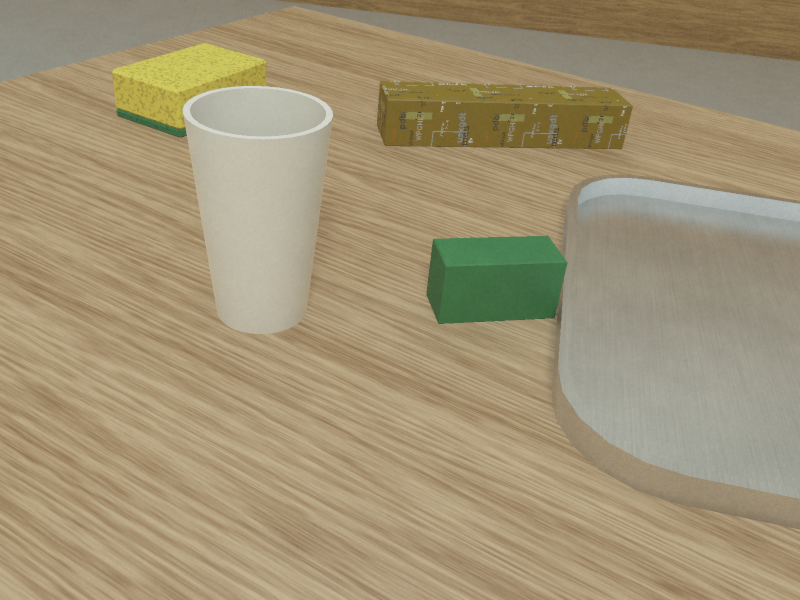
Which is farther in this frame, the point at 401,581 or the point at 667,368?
the point at 667,368

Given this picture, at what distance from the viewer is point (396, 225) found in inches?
19.77

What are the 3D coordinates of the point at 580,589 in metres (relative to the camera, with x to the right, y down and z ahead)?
(0.065, 0.104, 0.283)

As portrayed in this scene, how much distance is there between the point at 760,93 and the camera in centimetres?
289.3

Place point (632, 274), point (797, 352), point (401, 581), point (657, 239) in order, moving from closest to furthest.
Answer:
point (401, 581) < point (797, 352) < point (632, 274) < point (657, 239)

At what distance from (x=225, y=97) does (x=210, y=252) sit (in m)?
0.074

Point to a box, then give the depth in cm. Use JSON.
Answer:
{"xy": [501, 116], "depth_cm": 61.1}

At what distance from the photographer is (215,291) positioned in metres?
0.392

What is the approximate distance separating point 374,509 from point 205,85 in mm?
399

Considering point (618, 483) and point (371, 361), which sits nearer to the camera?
point (618, 483)

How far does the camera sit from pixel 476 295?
1.338 ft

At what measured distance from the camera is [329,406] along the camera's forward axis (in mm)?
353

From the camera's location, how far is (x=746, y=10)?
3.245 m

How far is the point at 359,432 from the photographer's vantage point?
34.1 cm

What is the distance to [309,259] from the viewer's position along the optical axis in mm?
386

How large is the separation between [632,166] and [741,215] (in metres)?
0.098

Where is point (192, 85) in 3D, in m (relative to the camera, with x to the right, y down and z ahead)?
(-0.153, -0.158, 0.581)

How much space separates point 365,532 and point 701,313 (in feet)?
0.800
